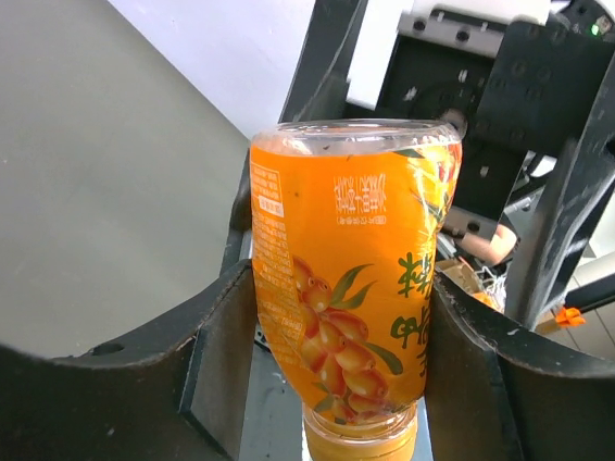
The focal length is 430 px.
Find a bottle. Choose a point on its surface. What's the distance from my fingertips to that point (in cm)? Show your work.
Where the fingertips would meet: at (335, 268), depth ≈ 14.9 cm
Bottle: at (352, 196), depth ≈ 10.4 cm
Ahead = object depth − fingertip depth = 10.4 − 14.9 = -4.5 cm
Right of the fingertips ≈ 0.4 cm
Down from the fingertips ≈ -2.3 cm
Straight-line distance = √(ahead² + right² + down²) = √((-4.5)² + 0.4² + (-2.3)²) = 5.1 cm
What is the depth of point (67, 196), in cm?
38.5
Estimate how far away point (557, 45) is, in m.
0.169
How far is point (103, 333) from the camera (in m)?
0.351
